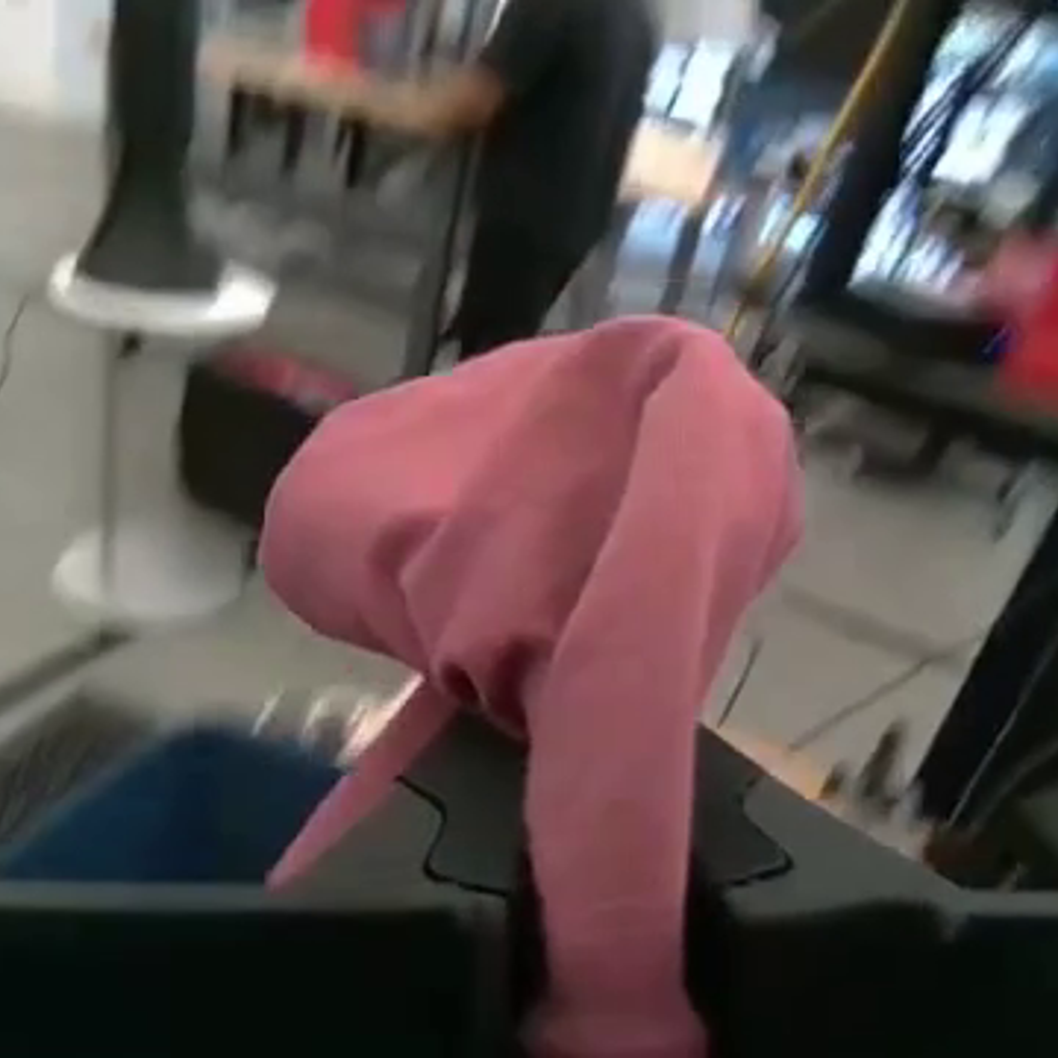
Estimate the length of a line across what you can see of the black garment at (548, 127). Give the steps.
True span ≈ 34.5 cm
Opposite edges: (490, 126), (634, 130)
Span in the image = √((634 - 490)² + (130 - 126)²) = 144 px
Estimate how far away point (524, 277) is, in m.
2.37
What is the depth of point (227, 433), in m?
2.24
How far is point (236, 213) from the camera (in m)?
2.92
